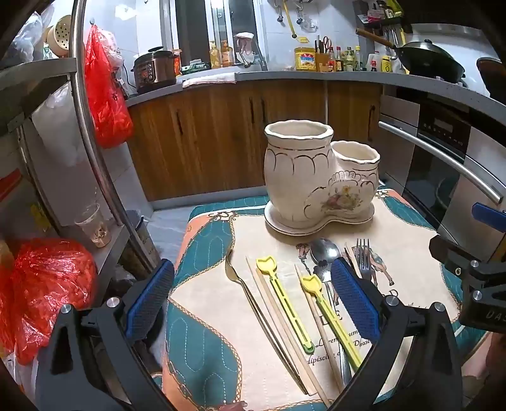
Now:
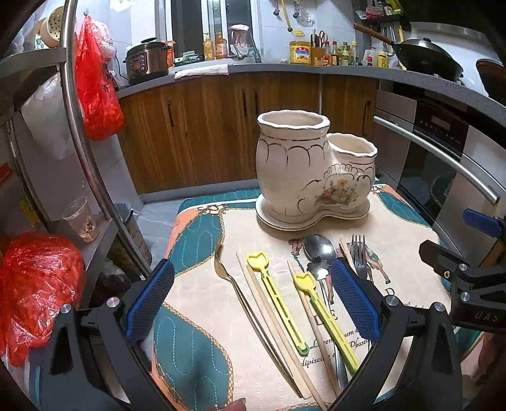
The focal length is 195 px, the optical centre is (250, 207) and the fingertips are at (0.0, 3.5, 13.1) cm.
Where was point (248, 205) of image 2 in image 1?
[257, 212]
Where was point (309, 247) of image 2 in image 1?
[315, 251]
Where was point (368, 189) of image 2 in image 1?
[372, 195]
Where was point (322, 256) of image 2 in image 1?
[327, 259]
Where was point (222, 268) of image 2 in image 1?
[233, 271]
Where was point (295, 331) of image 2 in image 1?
[302, 331]
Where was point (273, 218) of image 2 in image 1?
[281, 224]
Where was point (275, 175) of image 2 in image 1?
[282, 183]
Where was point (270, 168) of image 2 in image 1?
[278, 176]
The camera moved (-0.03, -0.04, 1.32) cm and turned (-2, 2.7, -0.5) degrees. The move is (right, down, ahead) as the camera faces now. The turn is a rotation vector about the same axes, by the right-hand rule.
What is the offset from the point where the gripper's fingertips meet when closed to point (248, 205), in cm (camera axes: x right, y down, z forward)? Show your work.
Same point in image 1: (257, 212)
Lens distortion: small
Without the rotation = (257, 212) rotated by (2, -2.7, 0.5) degrees = (248, 205)
Shift in x = 248 - 248 = 0 px, too small to triangulate
Depth by eye ≈ 32.4 cm
Right of the camera = (x - centre x) × depth / focal length = (248 - 250) × 32.4 / 195 = -0.3 cm
Down from the camera = (y - centre y) × depth / focal length = (205 - 207) × 32.4 / 195 = -0.3 cm
Offset = (right, down, depth) - fingertips = (-0.3, -0.3, 32.4) - (0.0, 3.5, 13.1) = (-0.3, -3.8, 19.3) cm
Would closing now pinch that exact spot? no
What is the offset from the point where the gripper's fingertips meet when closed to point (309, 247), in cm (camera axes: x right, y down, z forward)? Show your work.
Same point in image 1: (315, 251)
Lens distortion: small
Without the rotation = (315, 251) rotated by (2, -2.7, 0.5) degrees = (304, 244)
Shift in x = 304 - 309 = -5 px, too small to triangulate
Depth by eye ≈ 23.3 cm
Right of the camera ≈ 7.3 cm
Down from the camera ≈ 5.0 cm
Offset = (right, down, depth) - fingertips = (7.3, 5.0, 23.3) - (0.0, 3.5, 13.1) = (7.3, 1.5, 10.2) cm
Would closing now pinch that exact spot? no
